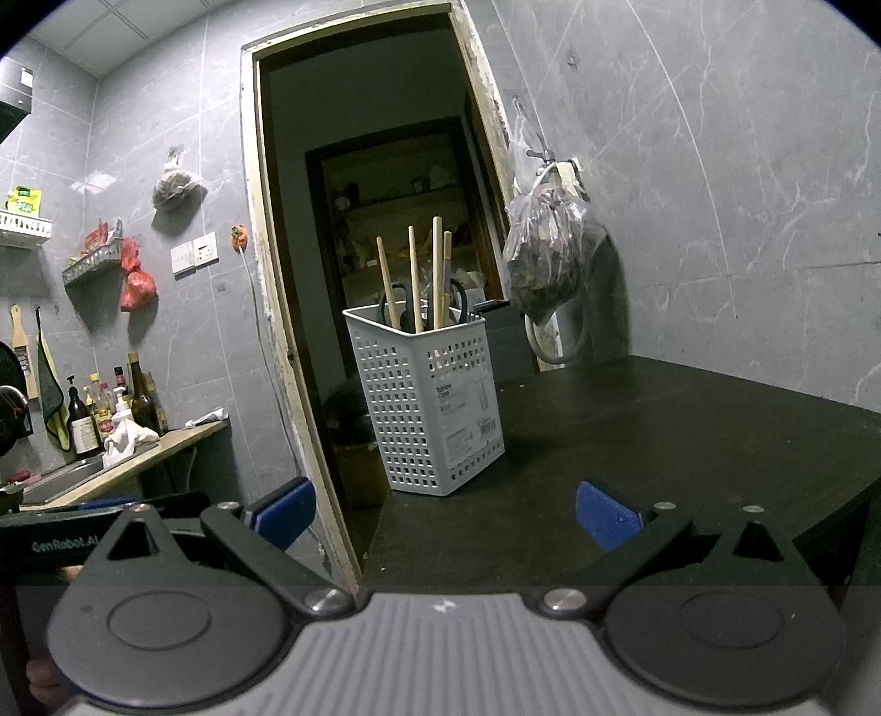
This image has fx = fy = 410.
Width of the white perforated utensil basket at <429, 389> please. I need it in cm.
12.3 cm

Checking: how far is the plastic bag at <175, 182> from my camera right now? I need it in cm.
92.4 cm

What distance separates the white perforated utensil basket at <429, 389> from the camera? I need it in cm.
34.0 cm

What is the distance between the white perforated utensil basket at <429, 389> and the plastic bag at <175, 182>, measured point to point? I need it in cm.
116.7 cm

